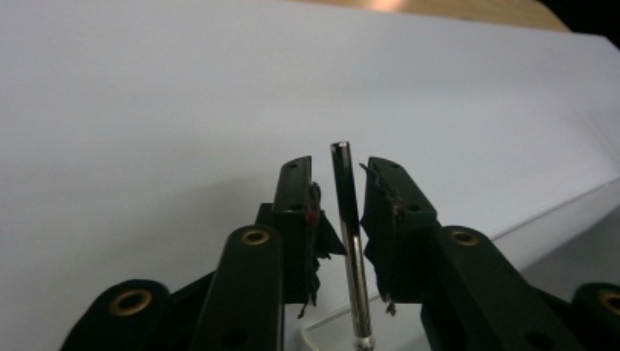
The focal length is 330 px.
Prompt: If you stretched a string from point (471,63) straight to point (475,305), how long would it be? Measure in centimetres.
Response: 27 centimetres

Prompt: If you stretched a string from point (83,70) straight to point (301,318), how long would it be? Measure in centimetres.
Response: 13 centimetres

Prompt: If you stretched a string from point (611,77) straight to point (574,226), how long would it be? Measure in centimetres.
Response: 30 centimetres

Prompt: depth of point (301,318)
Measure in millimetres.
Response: 117 millimetres

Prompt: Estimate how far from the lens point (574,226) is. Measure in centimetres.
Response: 21 centimetres

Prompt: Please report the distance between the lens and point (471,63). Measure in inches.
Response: 11 inches

